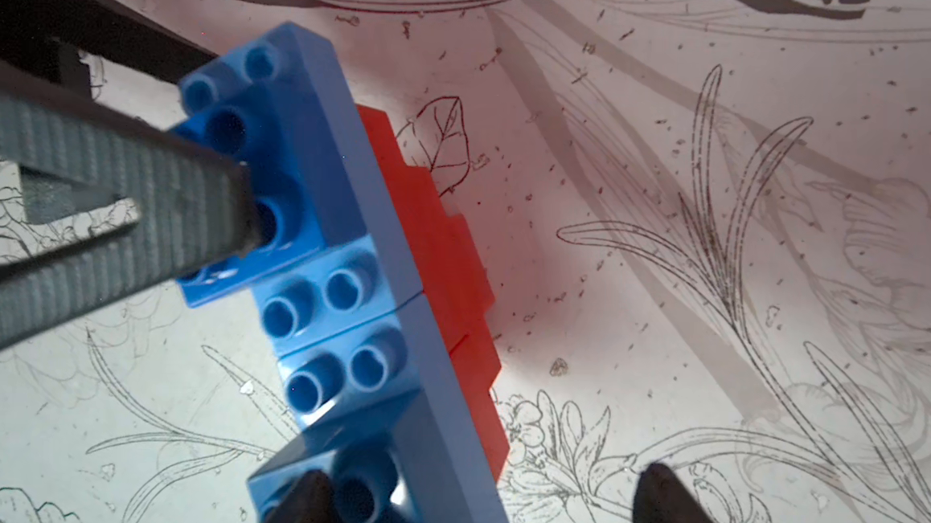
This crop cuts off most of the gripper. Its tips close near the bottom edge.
Input: How much should the hand move in the plane normal to the approach direction to point right at the heart at (360, 302)?
Output: left 2.6 centimetres; up 2.0 centimetres
Input: Tell me the distance from the viewpoint to the heart at (360, 302).
Output: 10.9 centimetres
